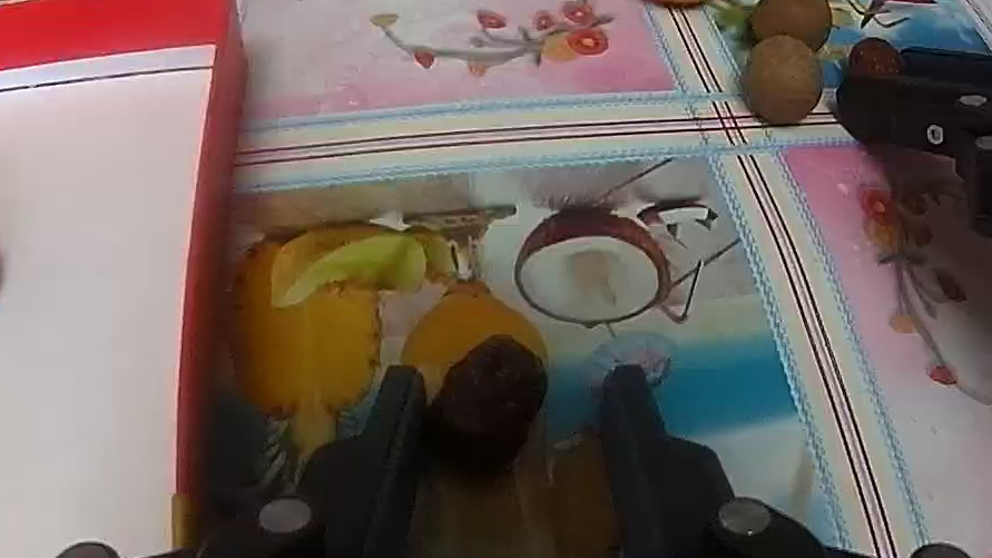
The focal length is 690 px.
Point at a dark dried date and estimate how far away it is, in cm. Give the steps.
Pixel: (485, 403)
Edge pixels: (454, 469), (517, 342)
Span in the image = sqrt((517 - 454)^2 + (469 - 342)^2) = 142 px
Actual span ≈ 2.6 cm
Distance from the camera = focal length * actual span / span in the image = 690 * 2.6 / 142 = 12.6 cm
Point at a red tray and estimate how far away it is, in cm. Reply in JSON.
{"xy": [210, 156], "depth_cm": 12.9}
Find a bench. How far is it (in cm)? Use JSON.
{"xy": [478, 22], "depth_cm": 19.7}
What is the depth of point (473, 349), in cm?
12.4
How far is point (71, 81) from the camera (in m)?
0.165
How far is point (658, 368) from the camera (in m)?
0.135
